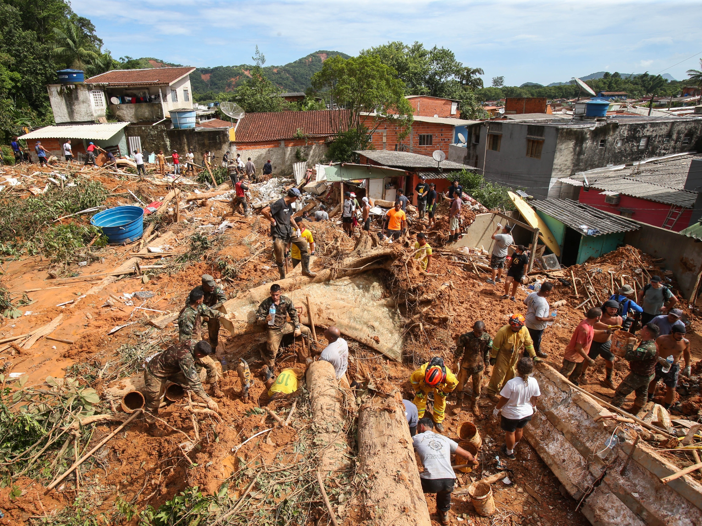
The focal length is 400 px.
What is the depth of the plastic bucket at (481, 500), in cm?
425.0
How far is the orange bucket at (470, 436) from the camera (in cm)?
488.7
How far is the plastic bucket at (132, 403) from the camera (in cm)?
501.6
